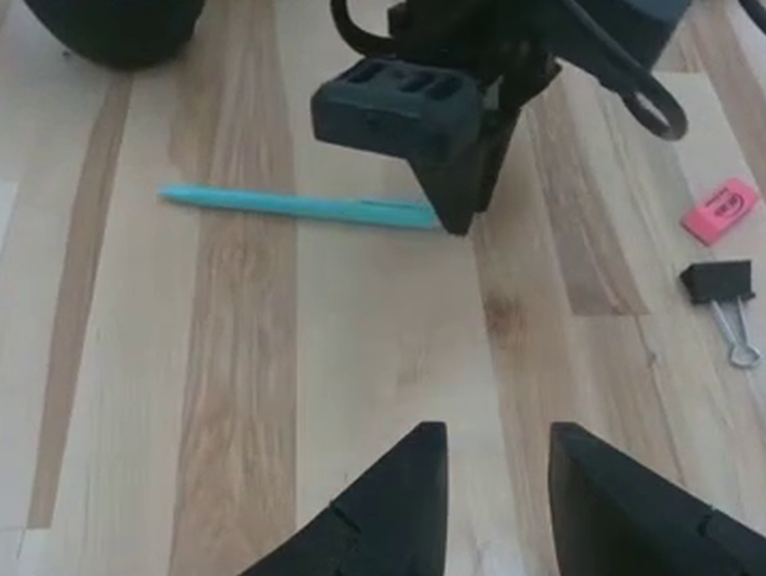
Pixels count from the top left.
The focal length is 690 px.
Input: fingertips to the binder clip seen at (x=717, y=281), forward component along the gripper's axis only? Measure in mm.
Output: 239 mm.
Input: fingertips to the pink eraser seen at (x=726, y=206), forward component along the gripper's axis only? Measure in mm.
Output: 286 mm.
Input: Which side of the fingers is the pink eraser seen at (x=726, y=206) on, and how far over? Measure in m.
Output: Right: 0.151 m.
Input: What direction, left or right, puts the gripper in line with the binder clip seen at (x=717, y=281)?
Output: Right.
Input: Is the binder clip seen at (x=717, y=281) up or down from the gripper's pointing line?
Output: Down.
